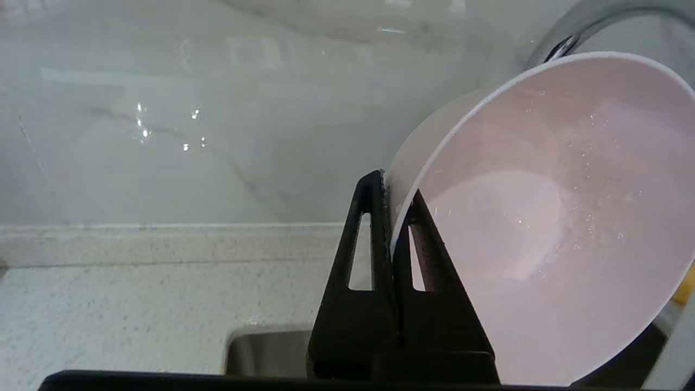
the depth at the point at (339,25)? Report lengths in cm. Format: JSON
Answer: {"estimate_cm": 32.9}
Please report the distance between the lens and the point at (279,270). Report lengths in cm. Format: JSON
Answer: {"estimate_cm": 40.0}
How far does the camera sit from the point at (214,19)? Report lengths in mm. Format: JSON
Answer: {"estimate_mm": 310}
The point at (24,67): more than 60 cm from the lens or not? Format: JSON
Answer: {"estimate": false}
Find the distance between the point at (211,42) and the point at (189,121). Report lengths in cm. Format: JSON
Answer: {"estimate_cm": 8.1}
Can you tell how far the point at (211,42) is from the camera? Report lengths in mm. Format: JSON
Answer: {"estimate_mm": 319}
